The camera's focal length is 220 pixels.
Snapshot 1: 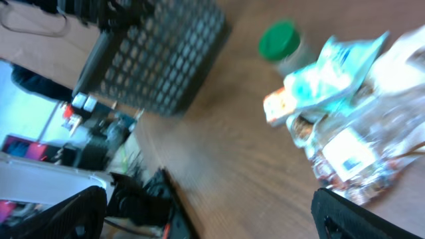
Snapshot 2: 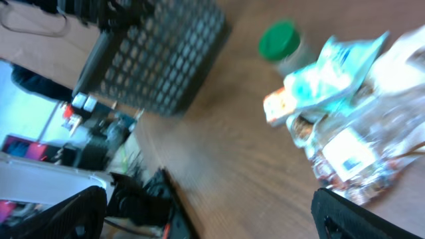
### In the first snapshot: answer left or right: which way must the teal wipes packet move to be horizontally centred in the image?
Left

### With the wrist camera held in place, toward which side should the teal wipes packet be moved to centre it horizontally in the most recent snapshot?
Left

